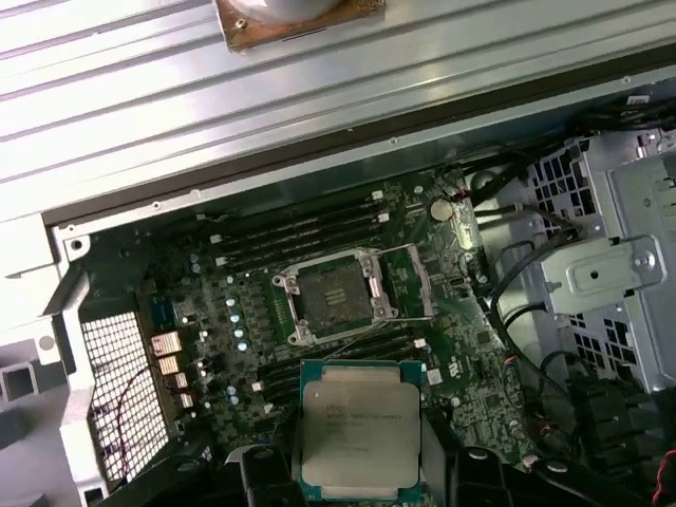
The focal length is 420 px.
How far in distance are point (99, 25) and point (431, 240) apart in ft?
1.262

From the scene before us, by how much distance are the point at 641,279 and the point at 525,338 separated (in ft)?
0.397

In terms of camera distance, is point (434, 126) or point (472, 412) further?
point (472, 412)

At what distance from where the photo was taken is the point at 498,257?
15.58 inches

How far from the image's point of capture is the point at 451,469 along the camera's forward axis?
4.37 inches

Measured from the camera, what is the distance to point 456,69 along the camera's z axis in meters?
0.404

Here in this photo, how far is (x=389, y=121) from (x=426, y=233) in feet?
0.555

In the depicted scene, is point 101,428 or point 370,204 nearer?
point 101,428

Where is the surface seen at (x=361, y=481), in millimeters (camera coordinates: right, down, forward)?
(9, 81, 151)

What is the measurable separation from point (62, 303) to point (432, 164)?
11.92 inches

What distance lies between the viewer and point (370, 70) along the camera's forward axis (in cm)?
40.5

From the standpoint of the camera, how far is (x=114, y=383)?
11.39 inches

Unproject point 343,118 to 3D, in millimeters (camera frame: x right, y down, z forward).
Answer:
(7, -136, 404)

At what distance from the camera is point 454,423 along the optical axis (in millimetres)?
382

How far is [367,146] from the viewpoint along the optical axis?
23.4cm

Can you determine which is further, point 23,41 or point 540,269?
point 23,41

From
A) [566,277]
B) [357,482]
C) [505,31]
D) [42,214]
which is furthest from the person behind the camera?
[505,31]

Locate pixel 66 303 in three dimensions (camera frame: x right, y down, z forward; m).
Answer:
(-0.162, 0.027, 0.248)

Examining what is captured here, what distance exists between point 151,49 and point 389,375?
406 millimetres

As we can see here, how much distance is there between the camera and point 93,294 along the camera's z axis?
10.40 inches

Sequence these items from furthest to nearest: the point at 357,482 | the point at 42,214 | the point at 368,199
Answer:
the point at 368,199
the point at 42,214
the point at 357,482

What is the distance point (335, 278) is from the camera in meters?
0.381

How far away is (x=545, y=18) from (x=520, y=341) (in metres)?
0.315
